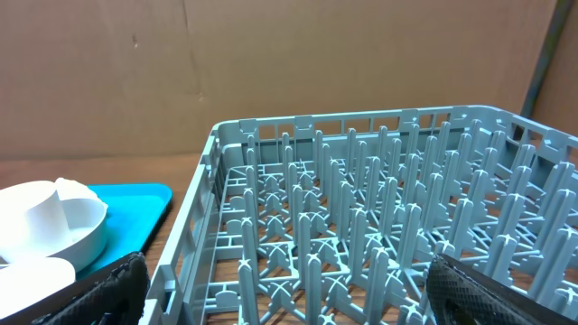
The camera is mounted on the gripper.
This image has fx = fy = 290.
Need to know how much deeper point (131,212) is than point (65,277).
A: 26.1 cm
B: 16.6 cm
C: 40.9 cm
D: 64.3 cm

B

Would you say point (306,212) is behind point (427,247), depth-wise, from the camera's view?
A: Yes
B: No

A

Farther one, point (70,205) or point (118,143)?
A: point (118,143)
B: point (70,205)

A

